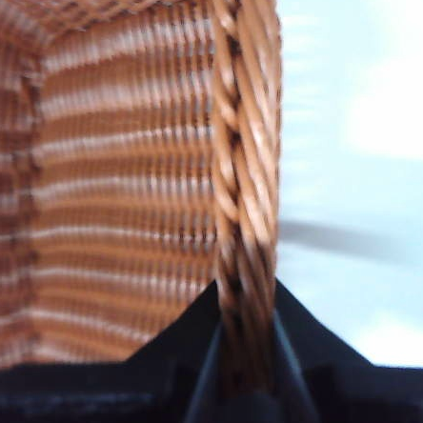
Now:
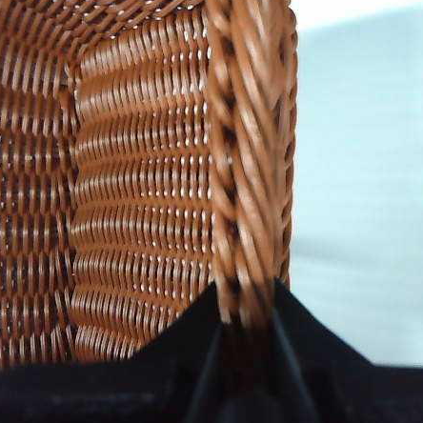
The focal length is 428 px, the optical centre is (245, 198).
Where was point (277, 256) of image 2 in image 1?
moved
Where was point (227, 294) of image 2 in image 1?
moved
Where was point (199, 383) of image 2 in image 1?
on the gripper
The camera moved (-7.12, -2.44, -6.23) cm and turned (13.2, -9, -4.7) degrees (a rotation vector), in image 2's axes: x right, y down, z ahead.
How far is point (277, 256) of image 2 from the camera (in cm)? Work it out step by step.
Match in image 1: it moved, so can't triangulate
Depth by eye ≈ 10.9 cm
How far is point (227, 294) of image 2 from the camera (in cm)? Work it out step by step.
Match in image 1: it moved, so can't triangulate
Depth by eye ≈ 10.3 cm
